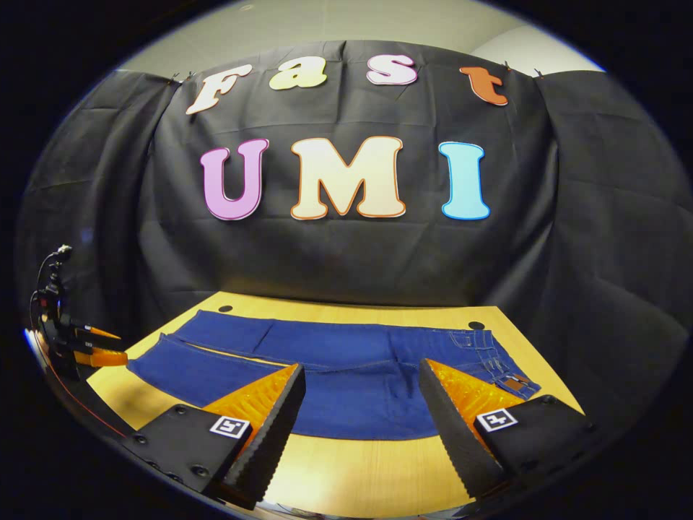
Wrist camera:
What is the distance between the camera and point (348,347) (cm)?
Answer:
51.9
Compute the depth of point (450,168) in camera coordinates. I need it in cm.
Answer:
63.4
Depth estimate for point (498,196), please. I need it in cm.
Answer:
64.6
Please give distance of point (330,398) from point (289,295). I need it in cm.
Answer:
48.4
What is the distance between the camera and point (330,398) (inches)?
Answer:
14.0
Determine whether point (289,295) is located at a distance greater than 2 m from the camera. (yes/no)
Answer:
no
